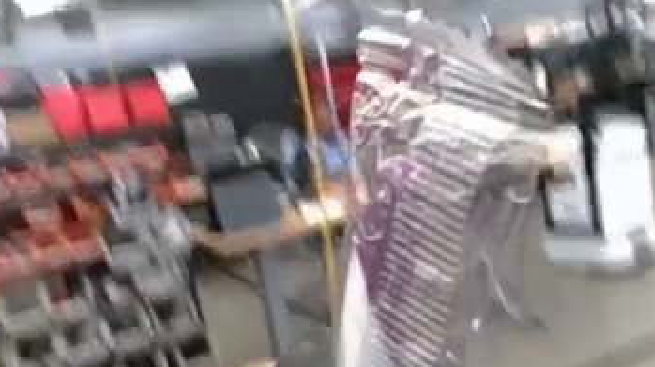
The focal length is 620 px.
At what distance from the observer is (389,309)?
7.1 centimetres

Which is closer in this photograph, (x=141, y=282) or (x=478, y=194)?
(x=478, y=194)

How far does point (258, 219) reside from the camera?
7.211 feet

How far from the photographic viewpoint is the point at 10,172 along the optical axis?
194.6 cm

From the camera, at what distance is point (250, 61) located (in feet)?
16.89

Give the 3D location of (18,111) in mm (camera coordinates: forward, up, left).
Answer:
(1960, 236, 1007)

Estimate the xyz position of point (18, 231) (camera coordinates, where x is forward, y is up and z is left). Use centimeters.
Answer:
(196.5, -15.5, 102.8)

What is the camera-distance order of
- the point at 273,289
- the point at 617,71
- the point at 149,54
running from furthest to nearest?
the point at 149,54
the point at 617,71
the point at 273,289

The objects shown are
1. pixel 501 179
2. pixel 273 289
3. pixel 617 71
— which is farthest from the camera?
pixel 617 71

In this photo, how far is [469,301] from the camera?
0.07 m

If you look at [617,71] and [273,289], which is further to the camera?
[617,71]

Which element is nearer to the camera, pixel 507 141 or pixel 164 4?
pixel 507 141

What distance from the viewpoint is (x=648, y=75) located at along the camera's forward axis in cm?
352.1

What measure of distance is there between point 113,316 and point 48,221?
39.1 cm

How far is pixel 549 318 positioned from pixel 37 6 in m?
3.99

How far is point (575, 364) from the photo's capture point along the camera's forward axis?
2.45m

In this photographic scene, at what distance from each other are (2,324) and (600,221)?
2933mm

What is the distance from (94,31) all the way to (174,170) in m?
2.99

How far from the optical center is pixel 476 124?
7.0 centimetres

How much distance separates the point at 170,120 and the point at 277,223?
525 mm

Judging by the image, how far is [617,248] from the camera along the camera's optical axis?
340.8 centimetres

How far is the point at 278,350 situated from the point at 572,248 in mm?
1890

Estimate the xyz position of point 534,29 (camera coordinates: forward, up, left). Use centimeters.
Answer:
(497.1, 116.7, -156.9)
